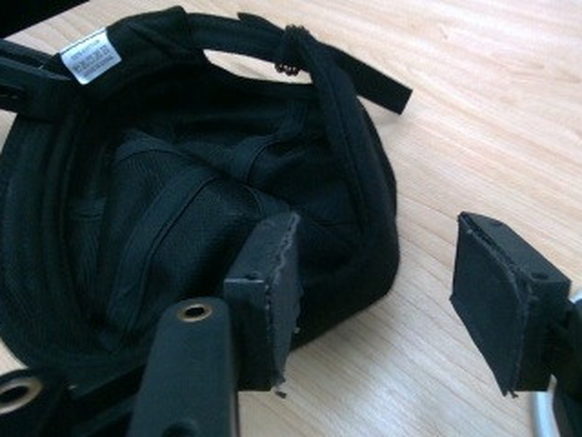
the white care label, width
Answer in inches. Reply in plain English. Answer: The real-world width of the white care label is close to 0.9 in.
